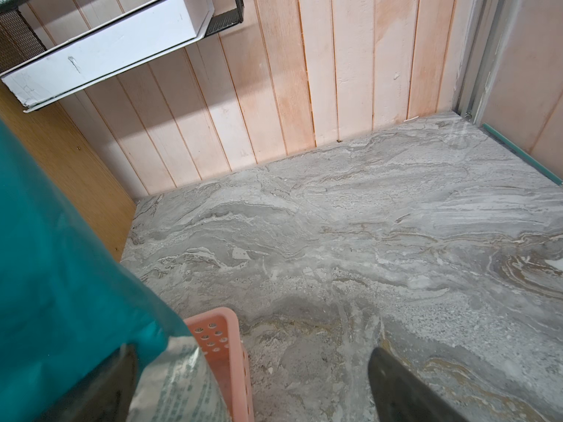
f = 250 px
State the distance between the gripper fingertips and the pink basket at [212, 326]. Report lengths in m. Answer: 0.179 m
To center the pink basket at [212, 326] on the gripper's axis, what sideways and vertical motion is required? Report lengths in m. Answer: 0.043 m to the left, 0.122 m down
